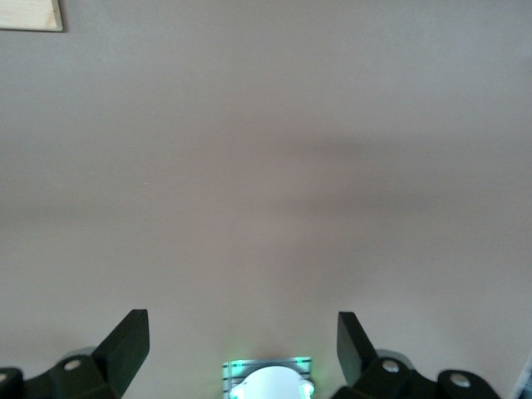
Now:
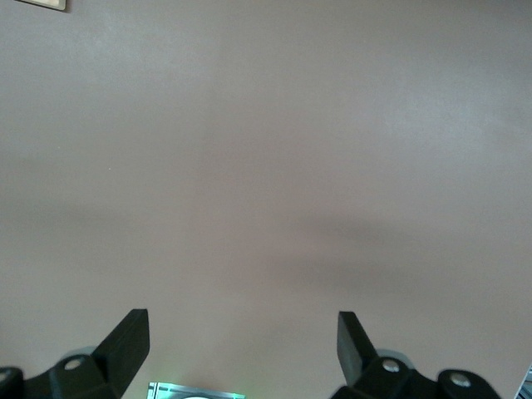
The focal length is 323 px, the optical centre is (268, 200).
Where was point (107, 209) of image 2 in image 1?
[152, 221]
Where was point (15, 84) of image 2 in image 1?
[32, 118]
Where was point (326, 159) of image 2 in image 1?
[356, 130]
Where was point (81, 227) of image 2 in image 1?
[130, 242]
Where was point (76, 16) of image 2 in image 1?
[76, 34]
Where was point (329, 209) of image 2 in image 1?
[365, 177]
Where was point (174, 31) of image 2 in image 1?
[181, 28]
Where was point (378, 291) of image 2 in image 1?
[420, 244]
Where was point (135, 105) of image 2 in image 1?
[157, 114]
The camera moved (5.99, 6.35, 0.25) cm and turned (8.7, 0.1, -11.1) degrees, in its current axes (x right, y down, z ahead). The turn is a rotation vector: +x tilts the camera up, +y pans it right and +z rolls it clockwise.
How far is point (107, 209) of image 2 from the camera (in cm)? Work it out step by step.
Same point in image 1: (152, 221)
Lens distortion: small
Without the rotation = (152, 221) rotated by (-8.7, -0.1, 11.1) degrees = (143, 247)
Disparity in y = 247 - 209 = 38 px
Pixels from centre = 247 - 200 = 47 px
Depth = (focal length * move down - pixels from centre * move ahead) / disparity = (323 * 6.35 - 47 * 0.25) / 38 = (2051.05 - 11.75) / 38 = 2039.3 / 38 = 53.7 cm
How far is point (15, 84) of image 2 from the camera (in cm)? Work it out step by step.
Same point in image 1: (32, 118)
Lens distortion: small
Without the rotation = (32, 118) rotated by (-8.7, -0.1, 11.1) degrees = (55, 126)
Disparity in y = 126 - 84 = 42 px
Pixels from centre = 126 - 200 = -74 px
Depth = (focal length * move down - pixels from centre * move ahead) / disparity = (323 * 6.35 - (-74) * 0.25) / 42 = (2051.05 - (-18.5)) / 42 = 2069.55 / 42 = 49.3 cm
